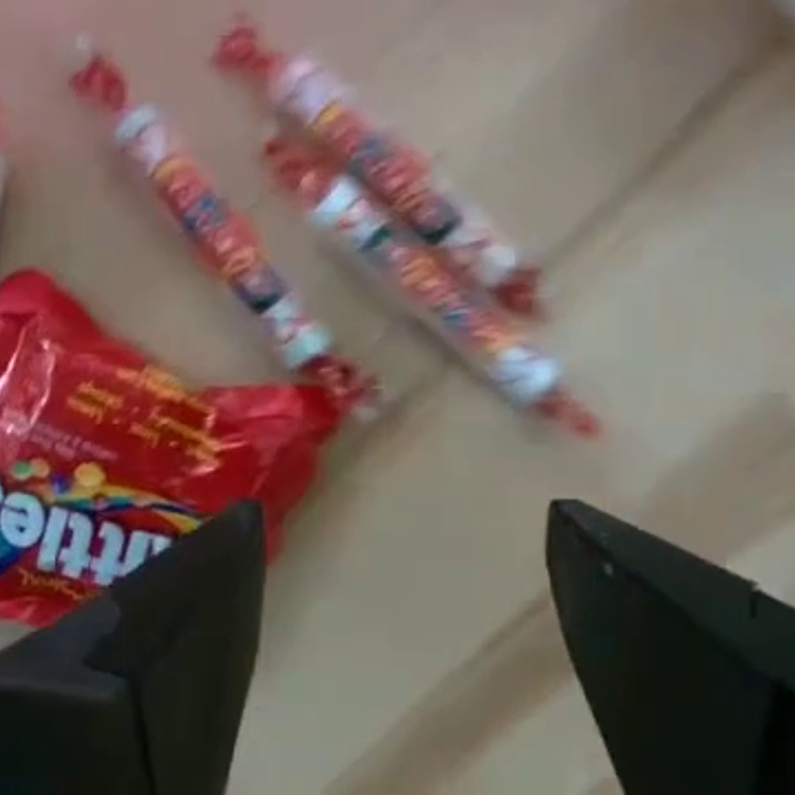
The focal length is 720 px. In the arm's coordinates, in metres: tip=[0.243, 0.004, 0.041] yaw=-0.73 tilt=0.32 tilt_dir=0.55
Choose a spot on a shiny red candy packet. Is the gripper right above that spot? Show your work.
Shiny red candy packet: at (85, 460)
Where the gripper would land: (368, 479)
Gap right in the image ~ -0.058 m
Gap up in the image ~ 0.007 m
Image right, in the arm's axes = (cos(yaw), sin(yaw)) = (cos(-0.73), sin(-0.73)) = (0.745, -0.667)
Image up, in the arm's axes = (-sin(yaw), cos(yaw)) = (0.667, 0.745)
Move = gap right * image right + gap up * image up = -0.058 * (0.745, -0.667) + 0.007 * (0.667, 0.745) = (-0.039, 0.044) m
New position = tip + move = (0.243, 0.004) + (-0.039, 0.044) = (0.204, 0.048) m
Distance to move = sqrt((-0.039)**2 + 0.044**2) = 0.059 m
Lined up (within 0.02 m)? 0.059 >= 0.02, so no
